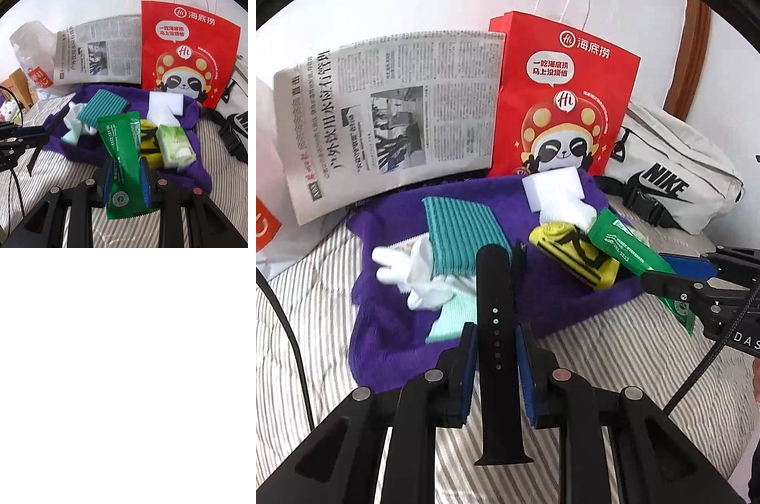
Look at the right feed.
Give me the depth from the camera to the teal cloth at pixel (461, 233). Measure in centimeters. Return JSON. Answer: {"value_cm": 24.5}
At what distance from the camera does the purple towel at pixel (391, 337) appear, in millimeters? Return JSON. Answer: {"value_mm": 166}
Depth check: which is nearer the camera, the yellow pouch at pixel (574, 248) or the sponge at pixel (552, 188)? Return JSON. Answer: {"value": "yellow pouch"}
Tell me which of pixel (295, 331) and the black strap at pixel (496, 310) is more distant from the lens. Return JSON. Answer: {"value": "pixel (295, 331)"}
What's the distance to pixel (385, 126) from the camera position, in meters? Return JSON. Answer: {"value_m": 0.221}
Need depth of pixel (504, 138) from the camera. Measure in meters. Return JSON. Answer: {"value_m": 0.305}
